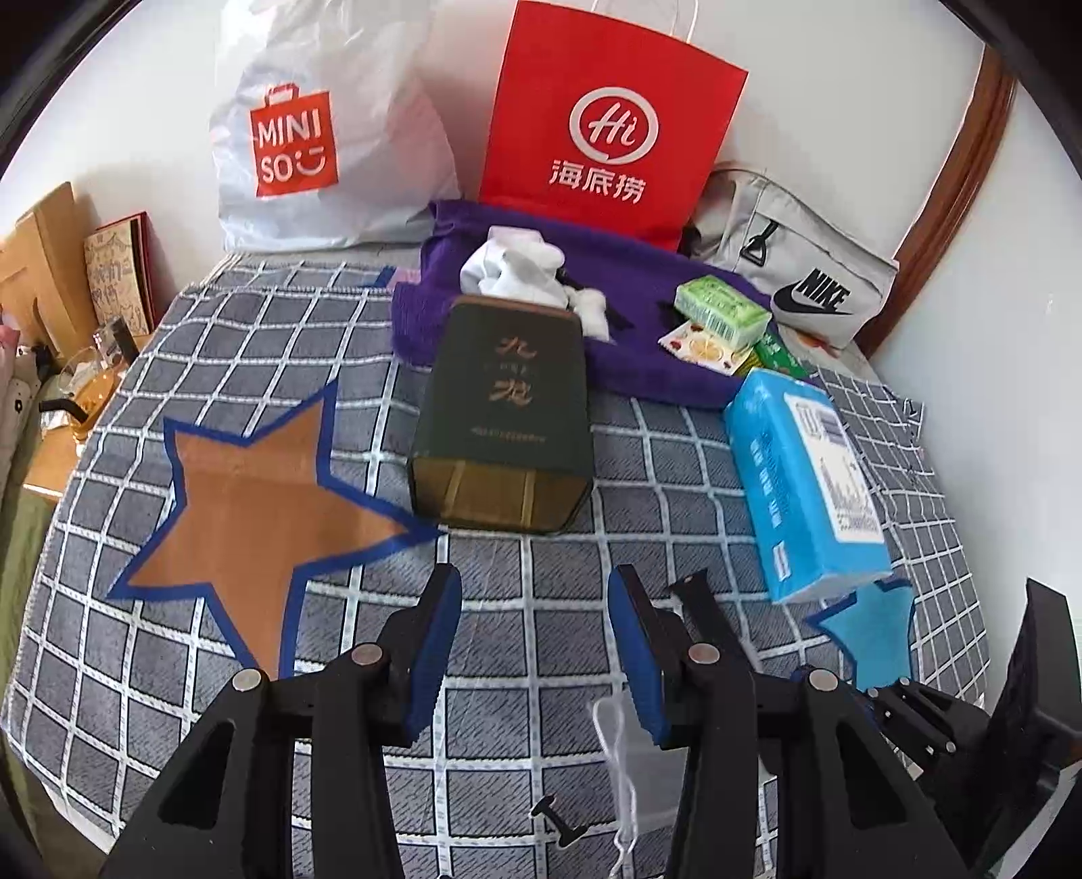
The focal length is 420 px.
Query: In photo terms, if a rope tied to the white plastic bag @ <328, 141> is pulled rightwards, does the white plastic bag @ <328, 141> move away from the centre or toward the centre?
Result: toward the centre
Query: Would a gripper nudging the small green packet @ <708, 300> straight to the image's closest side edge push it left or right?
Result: right
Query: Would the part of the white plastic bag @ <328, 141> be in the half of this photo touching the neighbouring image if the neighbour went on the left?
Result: yes
